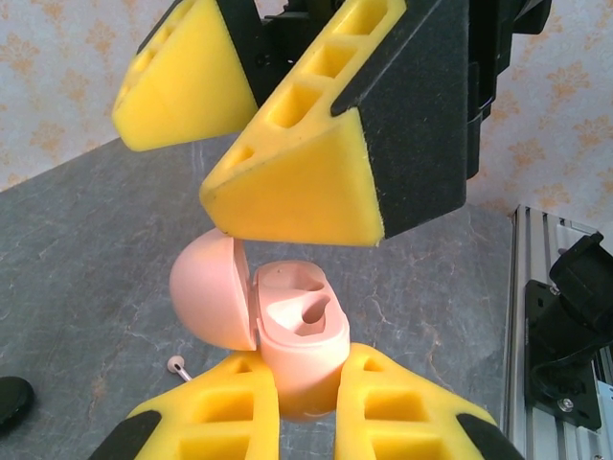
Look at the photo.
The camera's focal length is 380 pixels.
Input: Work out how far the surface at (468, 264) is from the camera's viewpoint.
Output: approximately 54.9 centimeters
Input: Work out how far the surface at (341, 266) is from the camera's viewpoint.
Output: approximately 51.2 centimeters
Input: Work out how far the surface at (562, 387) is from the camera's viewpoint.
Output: approximately 40.0 centimeters
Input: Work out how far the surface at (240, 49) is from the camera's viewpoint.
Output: approximately 15.2 centimeters
